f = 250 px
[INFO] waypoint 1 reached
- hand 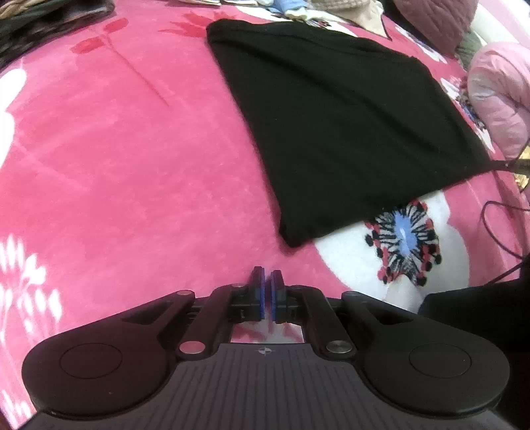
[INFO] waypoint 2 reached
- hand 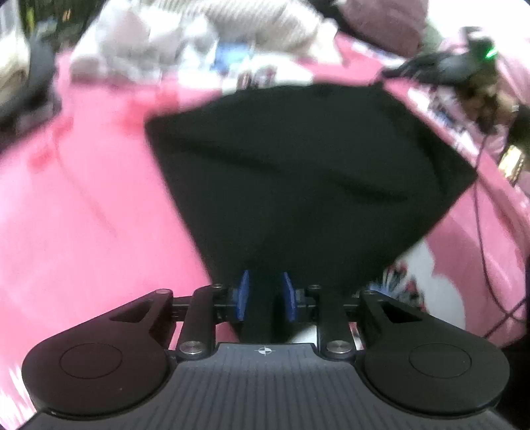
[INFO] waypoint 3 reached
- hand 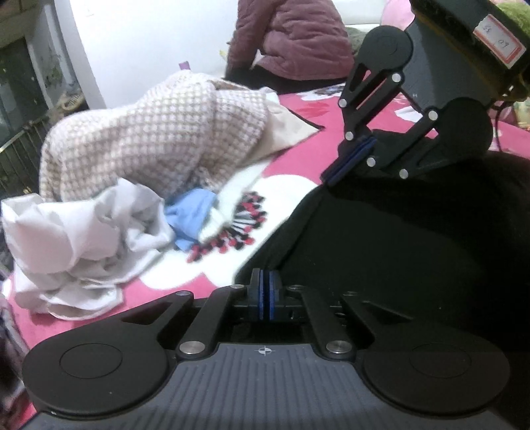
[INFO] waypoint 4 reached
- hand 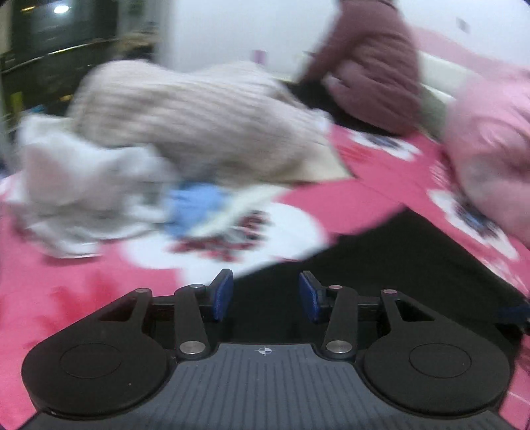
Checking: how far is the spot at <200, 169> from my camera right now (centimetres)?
30.1 cm.
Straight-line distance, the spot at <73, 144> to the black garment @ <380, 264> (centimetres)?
36.7 cm.
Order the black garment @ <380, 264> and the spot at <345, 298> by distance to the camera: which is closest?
The spot at <345, 298>.
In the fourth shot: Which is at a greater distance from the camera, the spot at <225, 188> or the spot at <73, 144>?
The spot at <225, 188>.
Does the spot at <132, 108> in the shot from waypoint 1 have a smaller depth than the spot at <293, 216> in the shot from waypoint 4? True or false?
True.
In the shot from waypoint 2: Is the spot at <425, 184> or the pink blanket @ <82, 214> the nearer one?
The pink blanket @ <82, 214>.
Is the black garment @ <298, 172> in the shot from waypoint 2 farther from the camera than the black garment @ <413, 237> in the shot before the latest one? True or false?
True.
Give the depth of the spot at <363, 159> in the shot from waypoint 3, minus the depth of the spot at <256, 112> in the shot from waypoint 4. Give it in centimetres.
-11.3 cm.
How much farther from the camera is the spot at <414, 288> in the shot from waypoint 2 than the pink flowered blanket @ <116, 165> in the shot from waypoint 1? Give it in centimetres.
4.8 cm.
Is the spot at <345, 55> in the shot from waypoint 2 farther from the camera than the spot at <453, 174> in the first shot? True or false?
True.
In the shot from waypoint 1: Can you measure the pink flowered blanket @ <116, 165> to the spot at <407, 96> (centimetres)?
37.4 cm.
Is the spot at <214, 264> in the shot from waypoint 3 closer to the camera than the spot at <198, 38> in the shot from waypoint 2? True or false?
True.
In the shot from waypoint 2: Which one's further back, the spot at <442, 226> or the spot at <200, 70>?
The spot at <200, 70>.
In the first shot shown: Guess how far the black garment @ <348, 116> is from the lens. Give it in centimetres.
22.2 cm.
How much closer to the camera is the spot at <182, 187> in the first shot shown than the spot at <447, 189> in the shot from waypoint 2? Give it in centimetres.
11.5 cm.
